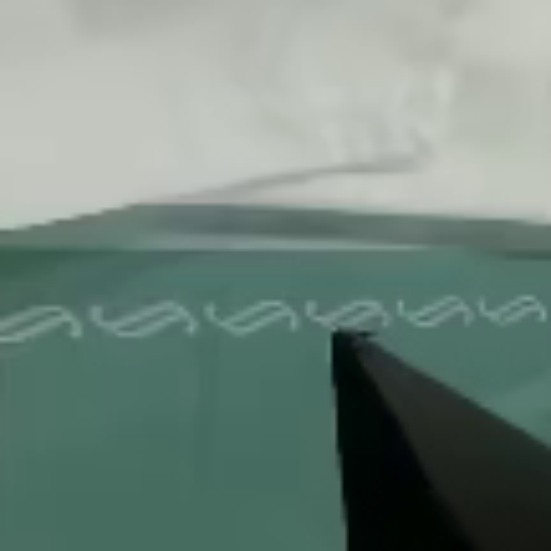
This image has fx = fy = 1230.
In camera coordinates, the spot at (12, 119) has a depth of 0.286 metres.
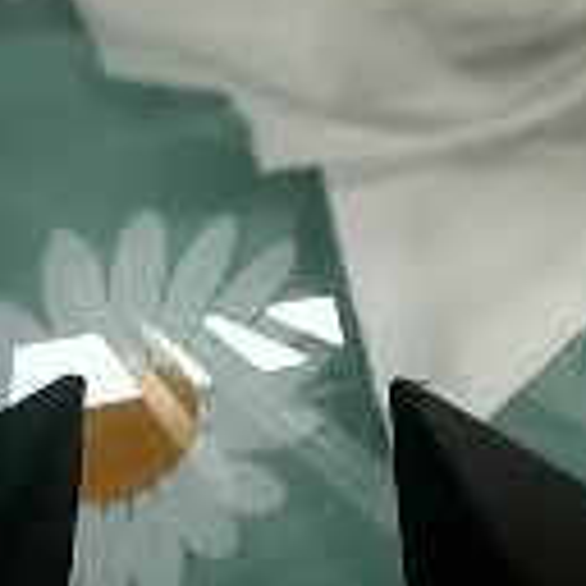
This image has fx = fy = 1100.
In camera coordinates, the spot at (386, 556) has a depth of 0.347 metres.
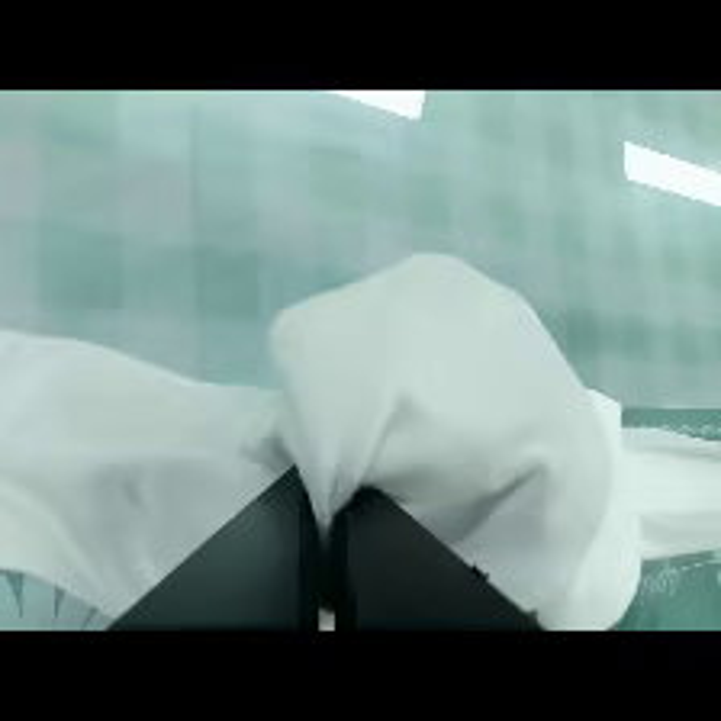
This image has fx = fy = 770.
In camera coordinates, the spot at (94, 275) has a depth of 0.364 metres.
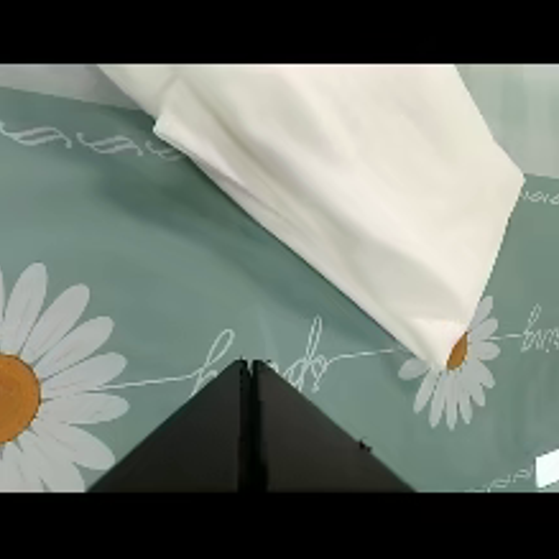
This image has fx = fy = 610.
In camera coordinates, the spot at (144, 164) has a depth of 0.298 metres.
